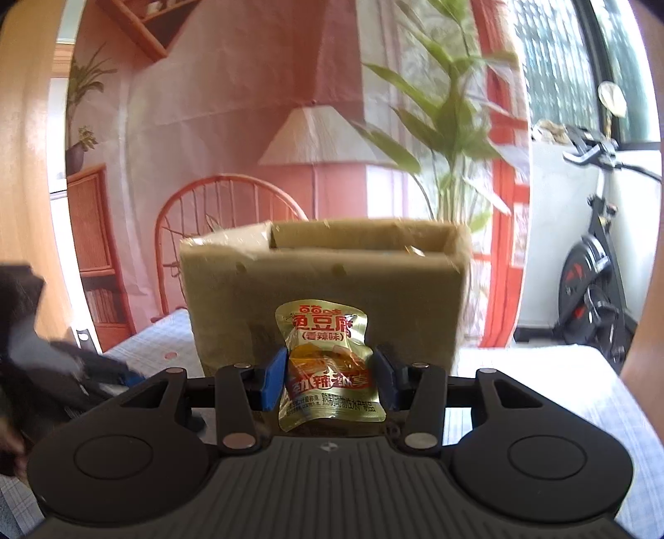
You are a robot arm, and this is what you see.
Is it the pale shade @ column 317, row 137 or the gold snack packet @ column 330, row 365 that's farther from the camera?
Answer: pale shade
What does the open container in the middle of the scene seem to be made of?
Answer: Cardboard, apparently covered in tape
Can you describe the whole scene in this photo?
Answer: A black gripper holds a shiny gold and red snack packet in front of an open tan box on a checked tablecloth. Behind it hangs a backdrop printed with a room scene, including a lamp, a chair and a leafy plant. An exercise bike stands by a window on the right.
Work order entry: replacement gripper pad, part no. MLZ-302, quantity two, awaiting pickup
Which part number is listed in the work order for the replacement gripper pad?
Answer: MLZ-302
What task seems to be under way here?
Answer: Moving a snack packet into or out of a box
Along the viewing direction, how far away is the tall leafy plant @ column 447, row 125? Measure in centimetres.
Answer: 55.6
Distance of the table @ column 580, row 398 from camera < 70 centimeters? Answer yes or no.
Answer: yes
